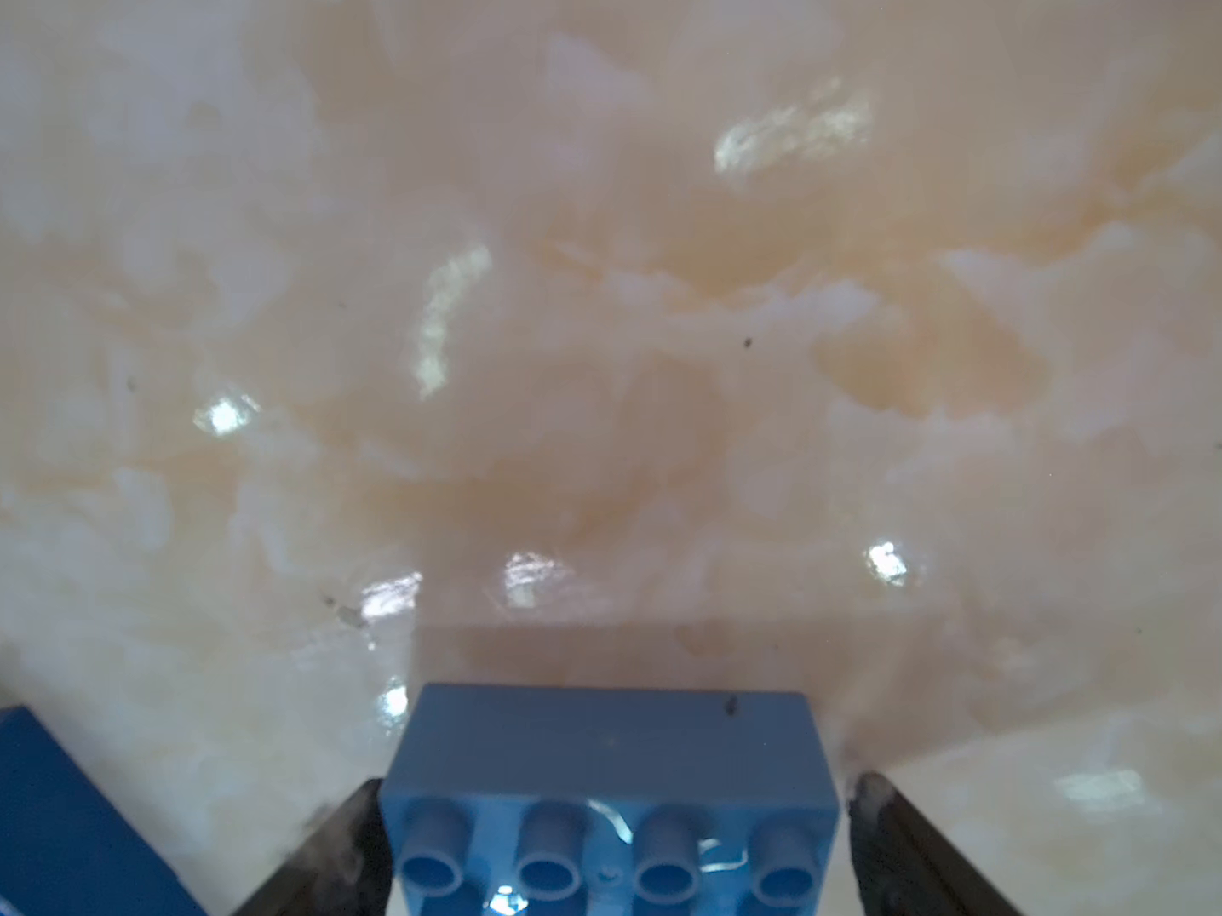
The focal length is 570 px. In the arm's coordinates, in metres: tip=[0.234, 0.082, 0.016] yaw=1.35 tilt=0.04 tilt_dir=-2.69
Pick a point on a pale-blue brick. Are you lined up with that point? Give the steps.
Pale-blue brick: at (606, 746)
Spot straight below the gripper: (619, 814)
Offset right in the picture ~ -0.002 m
Offset up in the picture ~ 0.019 m
Picture right, in the arm's axes = (cos(yaw), sin(yaw)) = (cos(1.35), sin(1.35)) = (0.219, 0.976)
Picture up, in the arm's axes = (-sin(yaw), cos(yaw)) = (-0.976, 0.219)
Move = offset right * picture right + offset up * picture up = -0.002 * (0.219, 0.976) + 0.019 * (-0.976, 0.219) = (-0.019, 0.002) m
New position = tip + move = (0.234, 0.082) + (-0.019, 0.002) = (0.215, 0.084) m
Length of the move = sqrt((-0.019)**2 + 0.002**2) = 0.019 m
Lined up (within 0.02 m)? 0.019 < 0.02, so yes
